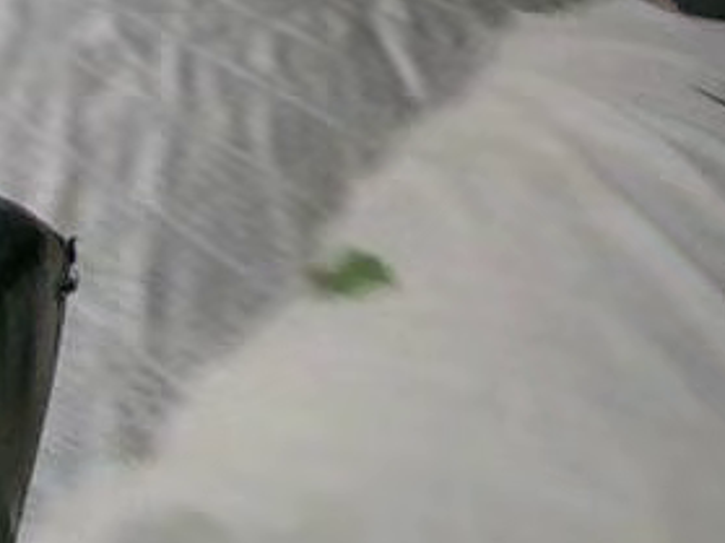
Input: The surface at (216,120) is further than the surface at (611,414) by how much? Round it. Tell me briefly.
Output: The range offset of the surface at (216,120) beyond the surface at (611,414) is 41 cm.
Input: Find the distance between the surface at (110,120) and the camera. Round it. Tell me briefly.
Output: The camera sees the surface at (110,120) at a depth of 78 cm.
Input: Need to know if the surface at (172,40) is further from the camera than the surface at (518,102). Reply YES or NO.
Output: YES
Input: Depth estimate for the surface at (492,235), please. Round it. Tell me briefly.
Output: The estimated depth of the surface at (492,235) from the camera is 47 cm.
